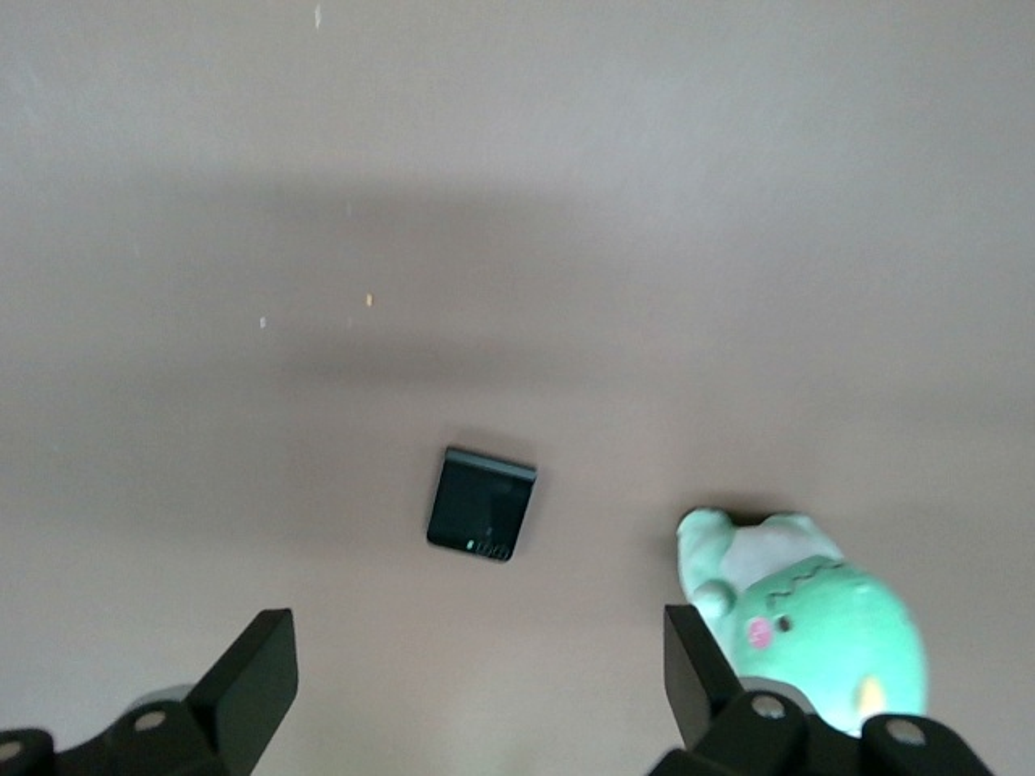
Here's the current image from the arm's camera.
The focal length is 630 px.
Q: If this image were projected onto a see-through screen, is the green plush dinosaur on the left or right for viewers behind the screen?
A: left
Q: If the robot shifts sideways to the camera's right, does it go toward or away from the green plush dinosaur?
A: toward
